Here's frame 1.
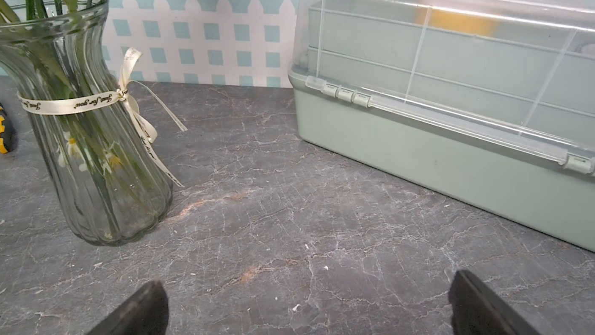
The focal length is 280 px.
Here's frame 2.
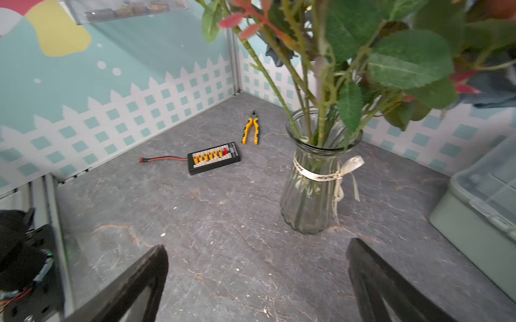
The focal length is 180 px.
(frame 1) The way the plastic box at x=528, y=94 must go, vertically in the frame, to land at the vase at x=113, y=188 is down.
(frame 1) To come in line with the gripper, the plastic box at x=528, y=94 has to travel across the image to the left.
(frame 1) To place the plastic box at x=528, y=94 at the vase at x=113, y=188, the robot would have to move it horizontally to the left in the image.
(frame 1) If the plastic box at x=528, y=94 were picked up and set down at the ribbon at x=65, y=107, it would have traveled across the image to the left.
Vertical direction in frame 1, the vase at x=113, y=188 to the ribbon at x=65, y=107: up.
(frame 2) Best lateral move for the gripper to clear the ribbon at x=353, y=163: left.
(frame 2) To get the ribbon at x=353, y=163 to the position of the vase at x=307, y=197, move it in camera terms 2.1 in to the left, 2.2 in down and 1.8 in forward.
